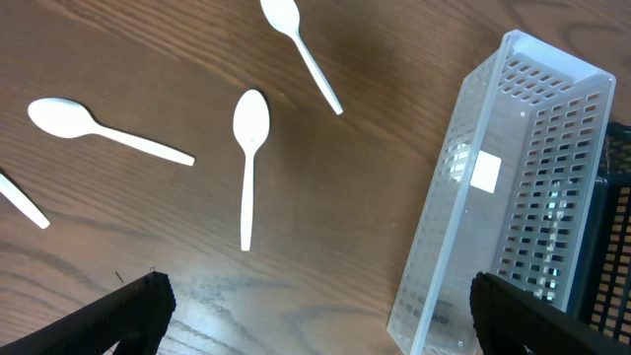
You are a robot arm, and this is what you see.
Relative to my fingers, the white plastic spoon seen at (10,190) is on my left.
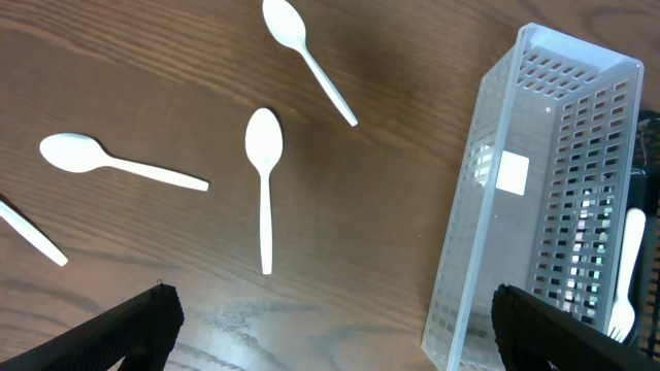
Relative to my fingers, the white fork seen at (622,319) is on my right.
